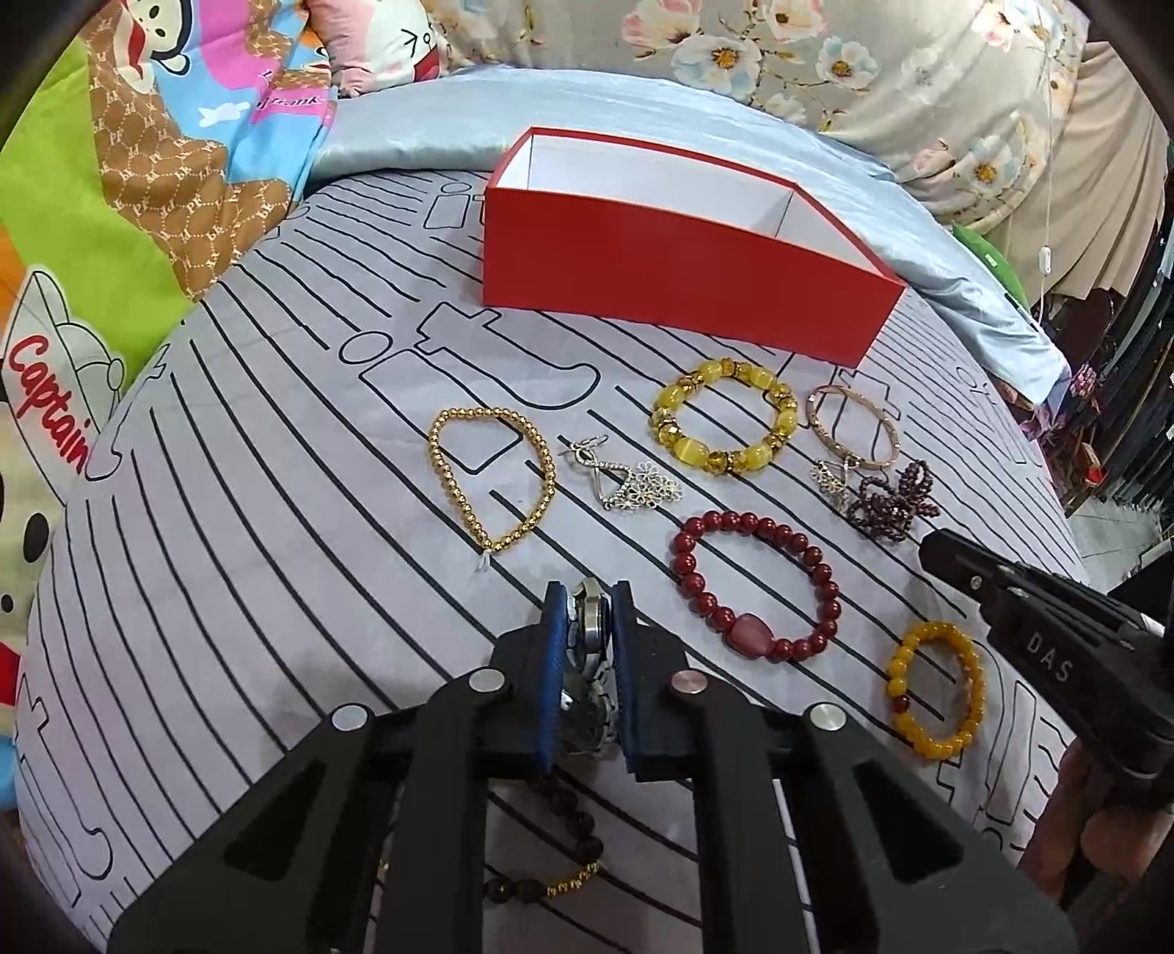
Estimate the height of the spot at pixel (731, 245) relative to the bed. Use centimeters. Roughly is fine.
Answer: It's 6 centimetres up.
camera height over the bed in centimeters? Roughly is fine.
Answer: The camera is at 13 centimetres.
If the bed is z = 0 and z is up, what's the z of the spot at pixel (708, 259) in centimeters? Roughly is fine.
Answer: Its height is 5 centimetres.
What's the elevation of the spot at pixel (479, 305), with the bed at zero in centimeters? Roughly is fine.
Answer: Its height is 0 centimetres.
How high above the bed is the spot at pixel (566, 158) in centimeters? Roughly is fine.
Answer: Its height is 4 centimetres.
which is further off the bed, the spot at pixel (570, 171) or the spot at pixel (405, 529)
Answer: It's the spot at pixel (570, 171).
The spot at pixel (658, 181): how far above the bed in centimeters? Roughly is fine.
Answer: Its height is 3 centimetres.
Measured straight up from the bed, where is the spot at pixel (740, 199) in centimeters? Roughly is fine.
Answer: Its height is 3 centimetres.
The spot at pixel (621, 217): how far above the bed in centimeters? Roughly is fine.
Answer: Its height is 6 centimetres.
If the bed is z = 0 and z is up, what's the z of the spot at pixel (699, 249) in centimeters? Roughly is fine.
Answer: Its height is 5 centimetres.
